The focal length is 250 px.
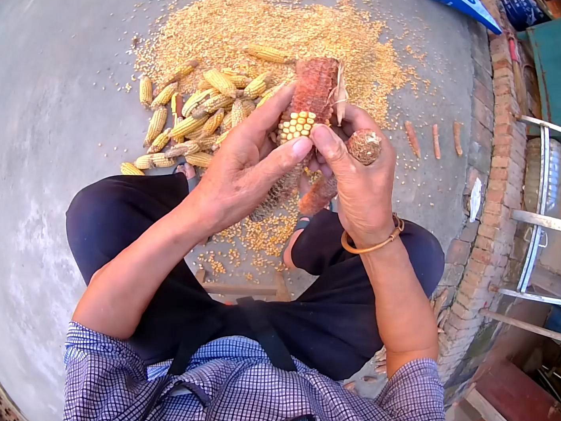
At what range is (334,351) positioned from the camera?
1.133ft

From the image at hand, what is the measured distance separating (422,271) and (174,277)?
1.285 ft

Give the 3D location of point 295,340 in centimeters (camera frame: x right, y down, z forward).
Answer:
(2.3, 21.6, 36.5)

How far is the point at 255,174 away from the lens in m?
0.185

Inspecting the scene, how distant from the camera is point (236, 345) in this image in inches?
12.83

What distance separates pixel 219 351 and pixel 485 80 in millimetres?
1475

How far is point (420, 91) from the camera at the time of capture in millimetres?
737

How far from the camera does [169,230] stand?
19.6cm

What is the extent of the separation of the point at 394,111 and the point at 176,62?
73.8 cm

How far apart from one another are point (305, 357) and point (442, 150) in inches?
34.03

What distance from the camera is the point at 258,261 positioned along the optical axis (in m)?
0.761

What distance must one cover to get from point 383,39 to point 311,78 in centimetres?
83.2

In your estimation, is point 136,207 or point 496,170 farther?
point 496,170

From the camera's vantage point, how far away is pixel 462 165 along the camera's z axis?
0.808 m

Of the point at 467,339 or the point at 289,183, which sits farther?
the point at 467,339

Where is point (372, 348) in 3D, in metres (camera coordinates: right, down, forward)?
(0.162, 0.243, 0.360)

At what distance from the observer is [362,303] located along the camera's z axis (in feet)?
1.140

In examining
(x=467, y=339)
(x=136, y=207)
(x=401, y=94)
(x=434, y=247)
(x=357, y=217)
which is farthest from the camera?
(x=467, y=339)

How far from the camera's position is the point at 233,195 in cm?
18.3

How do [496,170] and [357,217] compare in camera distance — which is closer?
[357,217]

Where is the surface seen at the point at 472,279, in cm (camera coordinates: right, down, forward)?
(89.2, 31.5, 84.0)

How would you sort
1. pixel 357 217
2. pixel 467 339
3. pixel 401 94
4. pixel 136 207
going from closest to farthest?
pixel 357 217 < pixel 136 207 < pixel 401 94 < pixel 467 339

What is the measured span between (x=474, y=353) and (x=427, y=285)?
1326 millimetres
